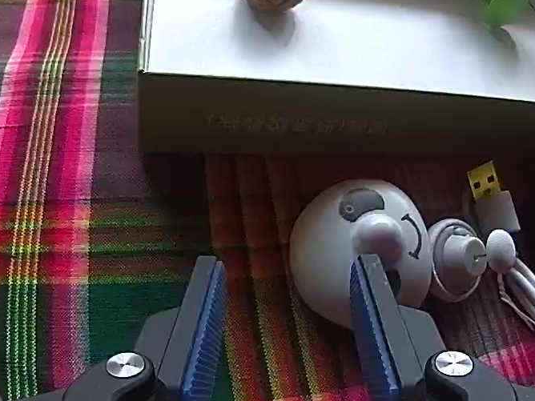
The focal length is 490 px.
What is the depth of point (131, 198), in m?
0.146
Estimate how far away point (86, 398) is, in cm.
6.7
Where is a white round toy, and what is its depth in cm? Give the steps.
Pixel: (359, 216)
Edges: (291, 273), (425, 228)
Size in pixels = sqrt((425 - 291)^2 + (273 - 228)^2) = 141 px
Physical size ≈ 4.0 cm
Distance = focal length * physical size / size in pixels = 490 * 4.0 / 141 = 13.9 cm
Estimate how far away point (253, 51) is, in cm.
19.7
